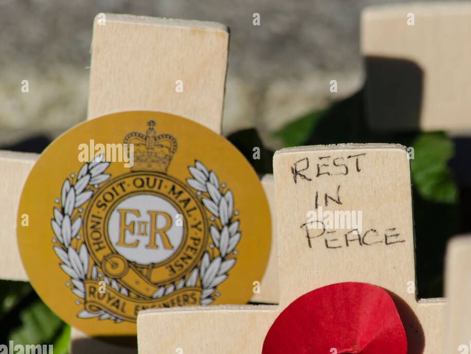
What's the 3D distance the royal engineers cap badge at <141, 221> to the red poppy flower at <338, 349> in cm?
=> 3.0 centimeters
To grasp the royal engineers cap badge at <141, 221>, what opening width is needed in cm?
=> 2.7 centimeters
